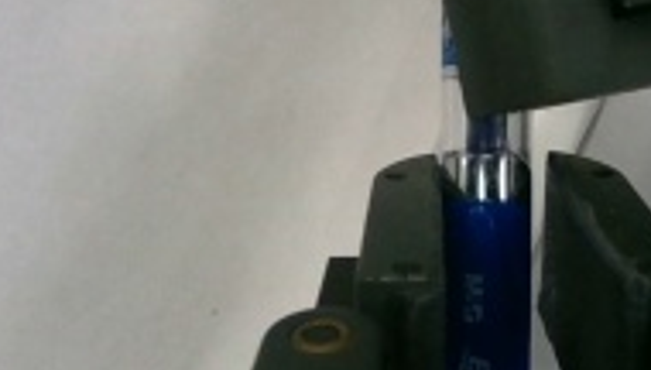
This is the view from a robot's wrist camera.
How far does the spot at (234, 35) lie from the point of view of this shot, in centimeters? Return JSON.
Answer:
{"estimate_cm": 19.4}
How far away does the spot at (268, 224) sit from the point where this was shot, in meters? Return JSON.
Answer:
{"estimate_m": 0.185}
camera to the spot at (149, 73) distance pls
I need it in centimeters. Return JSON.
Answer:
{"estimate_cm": 19.1}
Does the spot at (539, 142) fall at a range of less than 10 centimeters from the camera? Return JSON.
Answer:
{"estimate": false}
